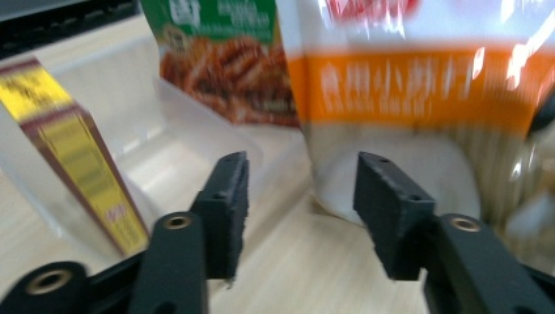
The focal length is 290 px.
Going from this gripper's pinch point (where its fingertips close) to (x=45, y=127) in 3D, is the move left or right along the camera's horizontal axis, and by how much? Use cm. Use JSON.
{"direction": "left", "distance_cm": 10.5}

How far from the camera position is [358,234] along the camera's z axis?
0.237m

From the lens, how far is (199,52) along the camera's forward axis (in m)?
0.234

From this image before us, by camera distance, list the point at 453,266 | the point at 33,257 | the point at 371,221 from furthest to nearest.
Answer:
the point at 33,257 → the point at 371,221 → the point at 453,266

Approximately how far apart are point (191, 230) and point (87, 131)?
0.314 feet

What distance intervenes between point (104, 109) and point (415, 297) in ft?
0.958

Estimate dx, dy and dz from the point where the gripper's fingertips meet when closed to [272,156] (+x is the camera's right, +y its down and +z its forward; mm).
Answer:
(-14, -8, 168)

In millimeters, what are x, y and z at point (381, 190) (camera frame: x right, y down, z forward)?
(31, 10, 85)

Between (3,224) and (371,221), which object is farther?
(3,224)

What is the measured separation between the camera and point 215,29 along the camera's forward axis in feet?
0.714

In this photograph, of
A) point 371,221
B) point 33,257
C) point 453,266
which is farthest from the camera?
point 33,257

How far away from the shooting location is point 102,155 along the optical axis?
0.140 m

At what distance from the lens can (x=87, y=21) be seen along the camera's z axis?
1671 millimetres

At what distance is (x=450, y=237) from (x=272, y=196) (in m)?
0.196

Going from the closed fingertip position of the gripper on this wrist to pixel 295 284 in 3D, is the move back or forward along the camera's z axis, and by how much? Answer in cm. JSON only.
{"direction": "forward", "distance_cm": 9.2}

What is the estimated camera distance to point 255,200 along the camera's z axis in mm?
250

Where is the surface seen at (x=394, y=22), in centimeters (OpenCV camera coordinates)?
(5.8, -6.7, 14.0)

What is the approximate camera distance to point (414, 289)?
211 mm

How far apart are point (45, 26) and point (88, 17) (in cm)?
22.7

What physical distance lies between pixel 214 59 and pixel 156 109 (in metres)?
0.087

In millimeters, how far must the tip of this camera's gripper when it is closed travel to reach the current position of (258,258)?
126

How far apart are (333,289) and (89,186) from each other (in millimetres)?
170

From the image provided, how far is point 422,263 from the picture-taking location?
7.9 cm

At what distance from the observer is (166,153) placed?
0.274 meters

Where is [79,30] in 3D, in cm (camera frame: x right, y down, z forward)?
(-114.8, -73.2, 162.9)

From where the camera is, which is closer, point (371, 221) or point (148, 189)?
point (371, 221)

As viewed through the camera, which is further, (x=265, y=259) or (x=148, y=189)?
(x=148, y=189)
